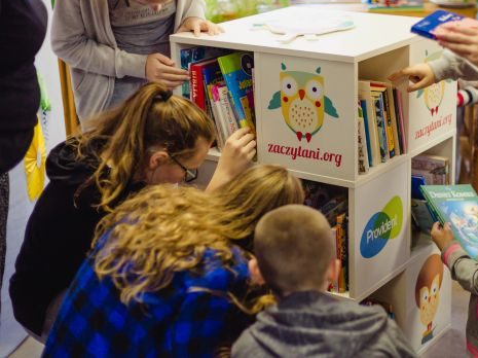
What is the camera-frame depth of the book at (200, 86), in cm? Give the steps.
Opposite edges: (208, 59), (208, 114)
True size across the view ≈ 15.5 cm
Size in pixels = 114 - 59 = 55 px
Focal length ≈ 850 px
Depth = focal length · true size / size in pixels = 850 · 15.5 / 55 = 239.5 cm
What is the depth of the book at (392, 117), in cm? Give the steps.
Opposite edges: (392, 87), (395, 156)
True size across the view ≈ 19.3 cm
Size in pixels = √((395 - 392)² + (156 - 87)²) = 69 px
Depth = focal length · true size / size in pixels = 850 · 19.3 / 69 = 237.8 cm
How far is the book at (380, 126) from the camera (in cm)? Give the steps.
Opposite edges: (377, 91), (384, 161)
True size across the view ≈ 19.5 cm
Size in pixels = √((384 - 377)² + (161 - 91)²) = 70 px
Depth = focal length · true size / size in pixels = 850 · 19.5 / 70 = 236.8 cm
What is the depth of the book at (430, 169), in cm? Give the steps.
Opposite edges: (411, 168), (450, 168)
True size across the view ≈ 12.2 cm
Size in pixels = 450 - 411 = 39 px
Depth = focal length · true size / size in pixels = 850 · 12.2 / 39 = 265.9 cm
